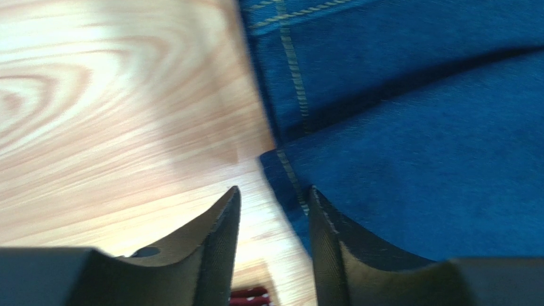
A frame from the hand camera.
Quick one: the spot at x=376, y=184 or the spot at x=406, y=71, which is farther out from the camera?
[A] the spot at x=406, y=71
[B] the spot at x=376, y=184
[B] the spot at x=376, y=184
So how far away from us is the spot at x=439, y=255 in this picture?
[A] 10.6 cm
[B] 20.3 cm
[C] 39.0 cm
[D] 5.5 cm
[B] 20.3 cm
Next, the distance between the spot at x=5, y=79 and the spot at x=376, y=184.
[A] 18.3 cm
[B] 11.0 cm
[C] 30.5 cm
[A] 18.3 cm
